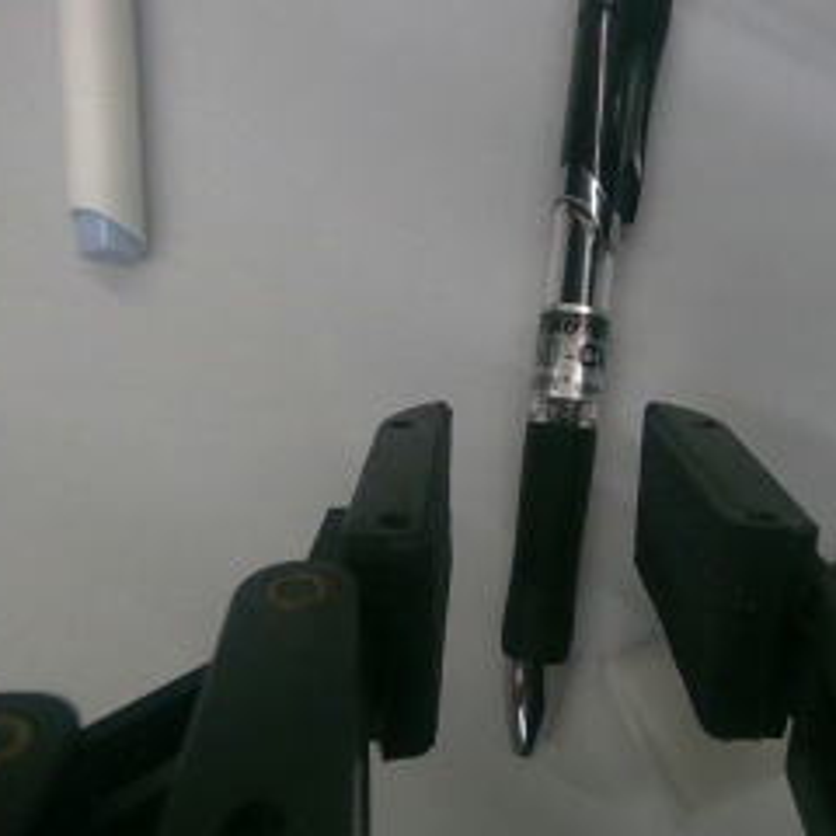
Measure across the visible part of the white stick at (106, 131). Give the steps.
True size: about 1.4 cm
Endpoints: (63, 134), (143, 129)
Apparent size = sqrt((143 - 63)^2 + (134 - 129)^2) = 80 px
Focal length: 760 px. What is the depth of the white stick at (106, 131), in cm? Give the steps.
Depth = focal length * true size / apparent size = 760 * 1.4 / 80 = 13.3 cm
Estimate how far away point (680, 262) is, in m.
0.13
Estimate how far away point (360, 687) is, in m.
0.06
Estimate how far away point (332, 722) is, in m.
0.05
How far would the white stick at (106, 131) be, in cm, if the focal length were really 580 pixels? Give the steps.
Depth = focal length * true size / apparent size = 580 * 1.4 / 80 = 10.2 cm
